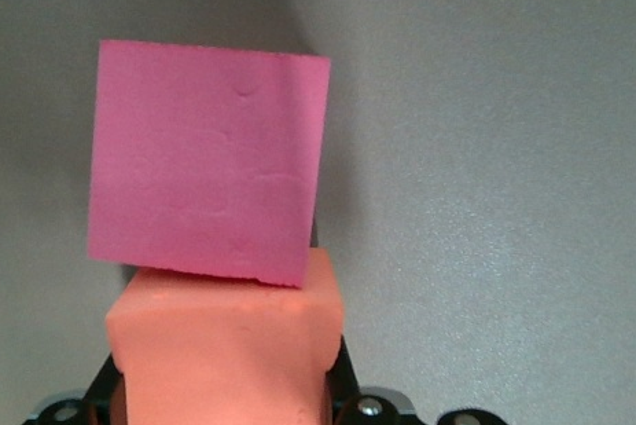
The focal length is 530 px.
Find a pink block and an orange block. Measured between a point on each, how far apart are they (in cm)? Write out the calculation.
Pink block: at (206, 139), depth ≈ 13.3 cm
Orange block: at (223, 359), depth ≈ 13.6 cm
Difference across the image ≈ 5.6 cm
Depth difference = 13.6 − 13.3 = 0.3 cm
Total distance = √(difference across the image² + depth difference²) = √(5.6² + 0.3²) = 5.6 cm
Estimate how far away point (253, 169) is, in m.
0.134
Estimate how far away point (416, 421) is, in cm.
11.7
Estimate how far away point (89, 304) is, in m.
0.209
